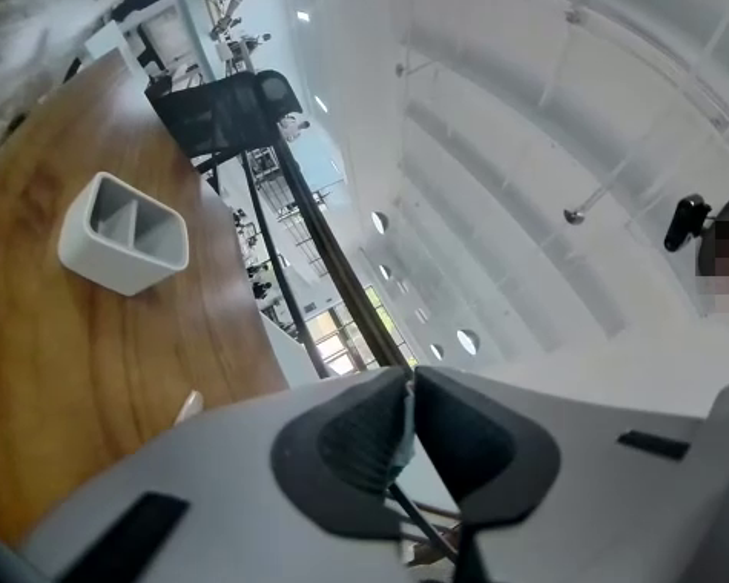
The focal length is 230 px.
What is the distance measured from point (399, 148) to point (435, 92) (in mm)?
1847

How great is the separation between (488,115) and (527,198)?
4.394 ft

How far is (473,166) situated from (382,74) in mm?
2401

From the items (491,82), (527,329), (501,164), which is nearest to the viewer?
(491,82)

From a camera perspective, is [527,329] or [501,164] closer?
[501,164]

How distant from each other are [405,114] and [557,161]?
3.399 metres

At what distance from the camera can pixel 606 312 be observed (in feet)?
7.234

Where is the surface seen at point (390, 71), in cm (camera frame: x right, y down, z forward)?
(31.4, -392.4, 301.8)

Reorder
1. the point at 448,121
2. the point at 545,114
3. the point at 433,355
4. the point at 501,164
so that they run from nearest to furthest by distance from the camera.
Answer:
the point at 545,114 → the point at 501,164 → the point at 448,121 → the point at 433,355

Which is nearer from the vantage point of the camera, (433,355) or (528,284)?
(528,284)

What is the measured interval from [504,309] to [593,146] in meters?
3.612

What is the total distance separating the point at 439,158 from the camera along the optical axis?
151.01 inches

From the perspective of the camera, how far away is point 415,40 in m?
2.358

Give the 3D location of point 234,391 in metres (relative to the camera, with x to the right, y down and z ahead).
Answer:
(-0.215, 0.167, 0.359)

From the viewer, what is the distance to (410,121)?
3.836m

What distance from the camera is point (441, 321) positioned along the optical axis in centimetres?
608.6

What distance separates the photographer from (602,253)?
1.918 metres

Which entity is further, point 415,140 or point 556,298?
point 415,140

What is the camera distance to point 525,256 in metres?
3.196

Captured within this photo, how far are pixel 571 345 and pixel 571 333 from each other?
0.994ft

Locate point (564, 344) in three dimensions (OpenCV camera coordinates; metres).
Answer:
(3.506, 1.104, 3.251)

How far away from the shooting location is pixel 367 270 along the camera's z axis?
288.40 inches

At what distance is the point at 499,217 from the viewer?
3269mm
